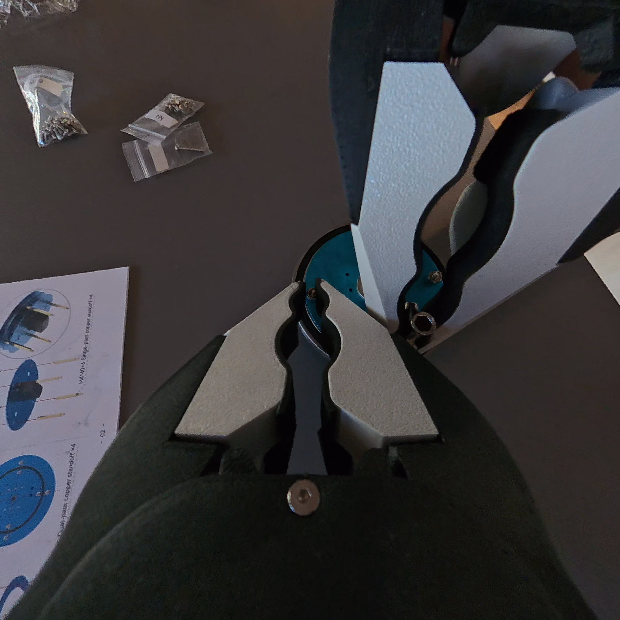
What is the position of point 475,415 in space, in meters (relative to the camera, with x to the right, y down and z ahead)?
(0.042, 0.026, 0.068)

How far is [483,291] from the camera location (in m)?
0.091

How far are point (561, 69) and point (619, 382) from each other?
0.181 m

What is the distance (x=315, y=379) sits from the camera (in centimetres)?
16.4

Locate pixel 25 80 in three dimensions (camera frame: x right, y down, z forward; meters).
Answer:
(-0.228, -0.184, 0.218)

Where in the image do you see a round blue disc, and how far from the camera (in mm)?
(330, 265), 160 mm

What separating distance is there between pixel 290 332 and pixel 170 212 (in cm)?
16.2

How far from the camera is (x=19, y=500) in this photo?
14.2cm

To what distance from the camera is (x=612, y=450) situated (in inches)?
5.90

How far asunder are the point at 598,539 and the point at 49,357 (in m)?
0.318

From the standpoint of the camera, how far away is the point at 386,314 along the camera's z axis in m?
0.104

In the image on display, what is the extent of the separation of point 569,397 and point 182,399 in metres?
0.208

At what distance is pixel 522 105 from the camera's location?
20.4 centimetres

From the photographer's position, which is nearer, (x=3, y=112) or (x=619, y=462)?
(x=619, y=462)

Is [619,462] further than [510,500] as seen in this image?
Yes

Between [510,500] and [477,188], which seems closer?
[510,500]

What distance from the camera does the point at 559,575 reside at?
0.044 m

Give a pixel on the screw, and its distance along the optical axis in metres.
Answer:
[422,322], 0.104 metres

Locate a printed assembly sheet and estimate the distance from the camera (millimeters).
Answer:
(59,335), 172 millimeters

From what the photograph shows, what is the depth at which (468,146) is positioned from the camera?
0.224ft
